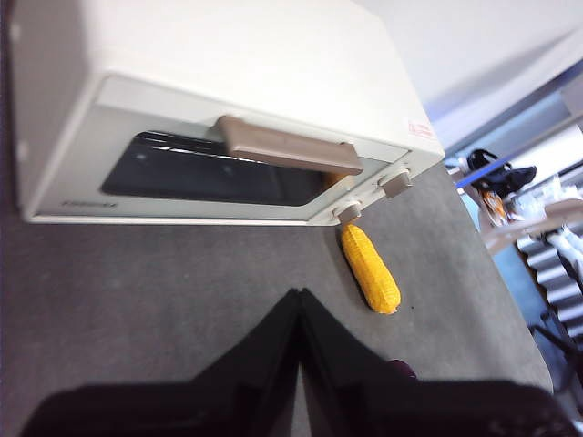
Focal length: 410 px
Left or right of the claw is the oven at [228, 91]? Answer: Left!
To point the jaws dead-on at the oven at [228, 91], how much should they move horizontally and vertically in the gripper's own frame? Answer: Shift 0.045 metres left and 0.055 metres up.
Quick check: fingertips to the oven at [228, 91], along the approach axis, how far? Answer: 0.167 metres along the approach axis.
